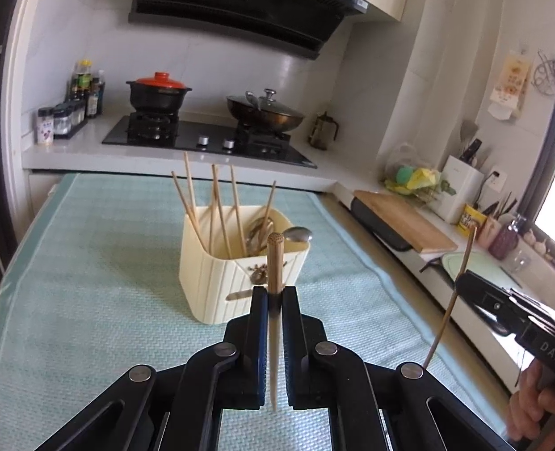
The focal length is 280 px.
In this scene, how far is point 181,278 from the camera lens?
423 mm

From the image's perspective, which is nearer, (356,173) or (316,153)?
(356,173)

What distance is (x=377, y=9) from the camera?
834mm

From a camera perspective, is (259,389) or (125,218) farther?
(125,218)

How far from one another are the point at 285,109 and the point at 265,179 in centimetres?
33.8

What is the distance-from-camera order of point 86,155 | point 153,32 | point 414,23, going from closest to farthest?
1. point 86,155
2. point 414,23
3. point 153,32

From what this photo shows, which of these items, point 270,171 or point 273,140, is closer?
point 270,171

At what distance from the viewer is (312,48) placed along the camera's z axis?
43.88 inches

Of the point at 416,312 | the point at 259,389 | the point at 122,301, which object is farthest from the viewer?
the point at 416,312

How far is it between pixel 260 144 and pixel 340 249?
1.825 feet

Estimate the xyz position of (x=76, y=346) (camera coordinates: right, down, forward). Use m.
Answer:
(-0.262, 0.159, 0.264)

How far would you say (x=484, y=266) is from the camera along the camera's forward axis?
2.187ft

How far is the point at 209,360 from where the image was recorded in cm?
7.3

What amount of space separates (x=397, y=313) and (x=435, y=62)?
3.496ft

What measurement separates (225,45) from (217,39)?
0.165 ft

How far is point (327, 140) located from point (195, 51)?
2.582 ft

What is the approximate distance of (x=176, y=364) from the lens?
0.306 meters

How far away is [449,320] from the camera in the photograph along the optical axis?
0.536 metres

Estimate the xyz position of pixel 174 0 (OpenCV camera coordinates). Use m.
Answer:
(-0.398, -0.889, 0.761)

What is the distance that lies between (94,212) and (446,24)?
1471mm

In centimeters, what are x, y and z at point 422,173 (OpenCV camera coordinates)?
(54.5, -19.4, 91.9)

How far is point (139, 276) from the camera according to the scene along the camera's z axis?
41.1cm

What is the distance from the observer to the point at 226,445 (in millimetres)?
230
